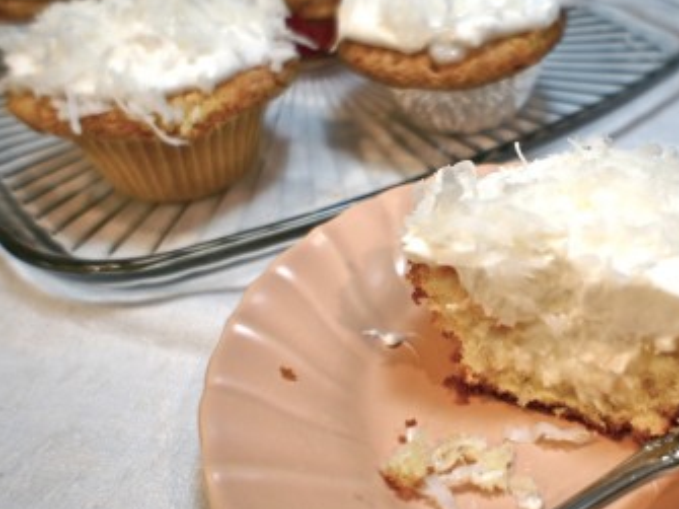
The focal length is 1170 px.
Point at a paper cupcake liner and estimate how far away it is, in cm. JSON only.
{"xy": [179, 161], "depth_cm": 30.8}
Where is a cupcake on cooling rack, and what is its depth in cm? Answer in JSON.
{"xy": [155, 80], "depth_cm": 29.7}
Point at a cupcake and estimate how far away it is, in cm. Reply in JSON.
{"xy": [588, 282], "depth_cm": 23.2}
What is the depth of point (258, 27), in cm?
31.8
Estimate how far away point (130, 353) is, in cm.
27.1
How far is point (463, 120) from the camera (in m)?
0.338
